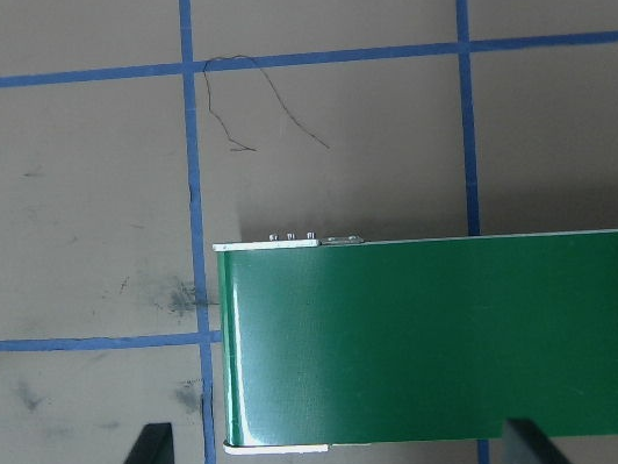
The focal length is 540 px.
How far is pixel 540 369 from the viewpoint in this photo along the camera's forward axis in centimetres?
40.8

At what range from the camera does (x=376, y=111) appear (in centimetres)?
47.2

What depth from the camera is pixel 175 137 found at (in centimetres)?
47.7

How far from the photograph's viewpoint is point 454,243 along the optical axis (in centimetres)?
40.8

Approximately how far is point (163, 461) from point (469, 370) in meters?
0.323

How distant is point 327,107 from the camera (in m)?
0.473

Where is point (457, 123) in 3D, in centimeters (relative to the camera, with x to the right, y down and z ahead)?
(12.8, -9.4, 47.1)

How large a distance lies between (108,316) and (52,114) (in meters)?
0.190

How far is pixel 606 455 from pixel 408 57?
38.5cm

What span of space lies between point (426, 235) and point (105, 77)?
0.319 m

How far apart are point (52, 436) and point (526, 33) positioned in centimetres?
55.3

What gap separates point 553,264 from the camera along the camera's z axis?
40.7 centimetres

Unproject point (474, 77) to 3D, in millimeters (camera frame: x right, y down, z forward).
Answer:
(143, -134, 470)

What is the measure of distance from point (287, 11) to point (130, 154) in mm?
188

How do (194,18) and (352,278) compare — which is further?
(194,18)

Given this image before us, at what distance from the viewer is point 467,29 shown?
1.541ft

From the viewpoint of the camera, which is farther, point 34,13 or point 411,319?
point 34,13

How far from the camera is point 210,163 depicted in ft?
1.563

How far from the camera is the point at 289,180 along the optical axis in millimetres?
475

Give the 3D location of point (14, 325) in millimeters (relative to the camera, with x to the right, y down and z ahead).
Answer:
(-270, 85, 483)
